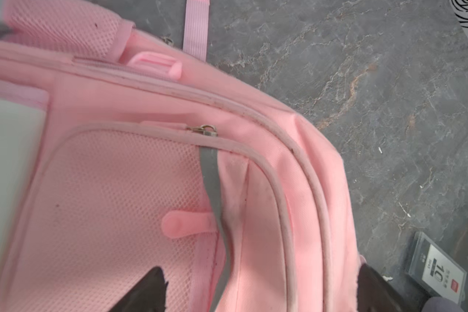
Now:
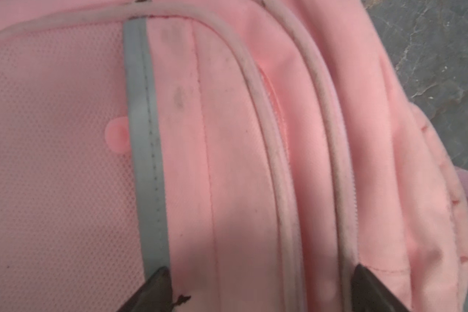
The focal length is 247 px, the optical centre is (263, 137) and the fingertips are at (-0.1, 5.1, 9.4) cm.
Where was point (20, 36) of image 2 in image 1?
[106, 131]
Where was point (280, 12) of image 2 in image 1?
[303, 161]
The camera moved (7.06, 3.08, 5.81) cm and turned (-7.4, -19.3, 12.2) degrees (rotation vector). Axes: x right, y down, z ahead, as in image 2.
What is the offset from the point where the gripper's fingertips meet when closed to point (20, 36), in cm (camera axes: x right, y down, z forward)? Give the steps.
In image 1: (106, 131)
Lens distortion: small
Without the rotation = (106, 131) rotated by (7.4, 19.3, -12.2) degrees = (203, 123)
Shift in x = 203 - 20 = 183 px
Pixels from centre = 203 - 263 = -60 px
Depth = (focal length × move right - pixels from centre × move ahead) / shift = (247 × 7.06 - (-60) × 5.81) / 183 = (1743.82 - (-348.6)) / 183 = 2092.42 / 183 = 11.4 cm
Right of the camera ≈ -11.2 cm
Down from the camera ≈ -4.4 cm
Offset = (right, down, depth) - fingertips = (-11.2, -4.4, 11.4) - (-0.1, 5.1, 9.4) = (-11.1, -9.5, 2.0) cm
Would closing now pinch that exact spot? no
